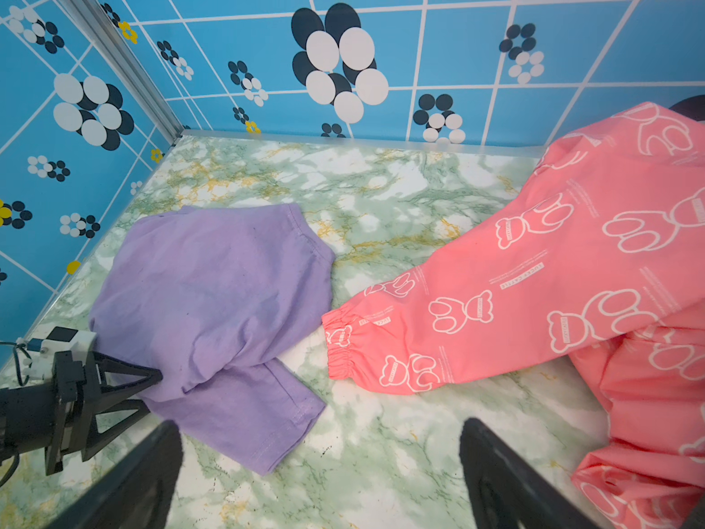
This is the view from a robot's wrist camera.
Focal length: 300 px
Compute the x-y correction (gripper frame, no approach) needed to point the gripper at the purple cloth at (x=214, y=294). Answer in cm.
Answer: left 13.8 cm, down 13.9 cm
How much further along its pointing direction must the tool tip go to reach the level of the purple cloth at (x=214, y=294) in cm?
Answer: ~29.7 cm
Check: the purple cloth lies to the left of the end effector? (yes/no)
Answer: yes
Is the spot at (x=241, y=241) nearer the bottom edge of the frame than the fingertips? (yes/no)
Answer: no
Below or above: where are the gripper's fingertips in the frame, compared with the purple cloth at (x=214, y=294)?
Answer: below
